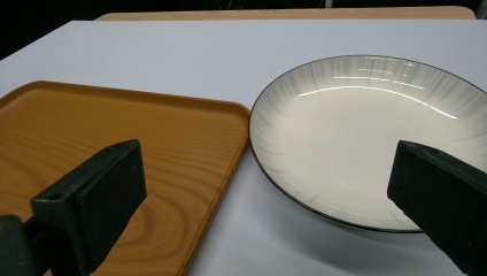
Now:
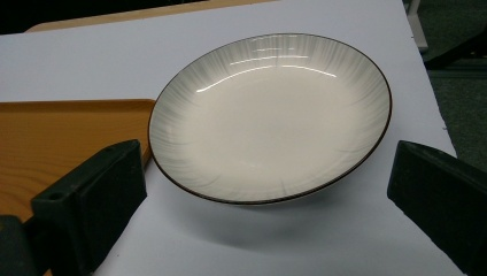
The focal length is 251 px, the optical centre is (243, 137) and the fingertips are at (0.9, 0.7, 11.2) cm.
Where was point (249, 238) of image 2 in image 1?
[352, 261]
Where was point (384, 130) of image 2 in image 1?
out of view
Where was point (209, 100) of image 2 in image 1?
[297, 112]
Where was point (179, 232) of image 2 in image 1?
[275, 242]
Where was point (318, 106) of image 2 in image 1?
[418, 136]
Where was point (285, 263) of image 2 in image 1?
out of view
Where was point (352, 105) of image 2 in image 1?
[459, 140]
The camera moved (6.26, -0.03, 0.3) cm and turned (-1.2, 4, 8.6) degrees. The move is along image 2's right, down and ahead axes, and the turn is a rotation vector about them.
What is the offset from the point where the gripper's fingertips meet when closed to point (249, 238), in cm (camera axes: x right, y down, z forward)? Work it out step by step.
Match in image 1: (352, 261)
Lens distortion: small
Corrected for the turn = (352, 261) rotated by (1.2, -4, -8.6) degrees = (347, 235)
Parallax in x = 347 - 249 = 98 px
Pixels from centre = 347 - 243 = 104 px
Depth = (focal length * move right - pixels from centre * move ahead) / parallax = (251 * 6.26 - 104 * 0.3) / 98 = (1571.26 - 31.2) / 98 = 1540.06 / 98 = 15.7 cm
Right of the camera = (x - centre x) * depth / focal length = (249 - 243) * 15.7 / 251 = 0.4 cm
Down from the camera = (y - centre y) * depth / focal length = (238 - 137) * 15.7 / 251 = 6.3 cm
From the fingertips = (right, down, depth) - fingertips = (0.4, 6.3, 15.7) - (0.9, 0.7, 11.2) = (-0.5, 5.6, 4.5) cm
Between the fingers? no
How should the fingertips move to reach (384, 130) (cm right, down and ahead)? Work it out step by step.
Match in image 1: out of view, so can't triangulate
Depth by eye ~ 14.4 cm
Right of the camera = (x - centre x) * depth / focal length = (384 - 243) * 14.4 / 251 = 8.1 cm
Down from the camera = (y - centre y) * depth / focal length = (130 - 137) * 14.4 / 251 = -0.4 cm
From the fingertips = (right, down, depth) - fingertips = (8.1, -0.4, 14.4) - (0.9, 0.7, 11.2) = (7.2, -1.1, 3.2) cm
Between the fingers? no
